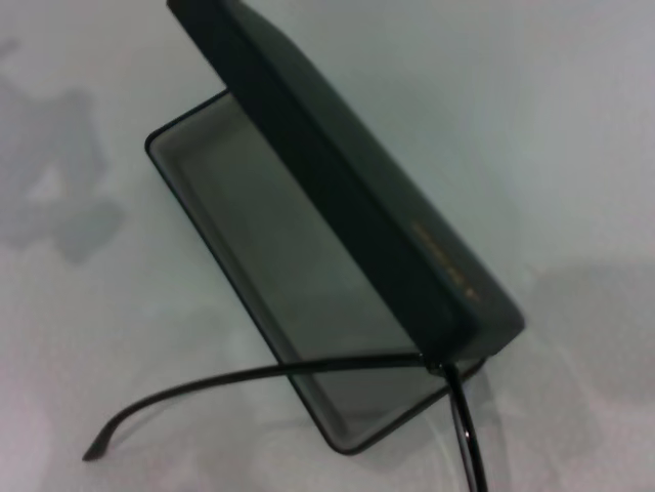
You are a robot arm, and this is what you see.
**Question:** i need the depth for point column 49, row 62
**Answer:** Looks like 297 millimetres.

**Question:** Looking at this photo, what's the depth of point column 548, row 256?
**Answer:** Maybe 249 millimetres.

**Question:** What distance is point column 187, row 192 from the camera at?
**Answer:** The camera is 270 millimetres from point column 187, row 192.

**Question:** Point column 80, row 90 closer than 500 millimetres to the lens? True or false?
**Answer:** True

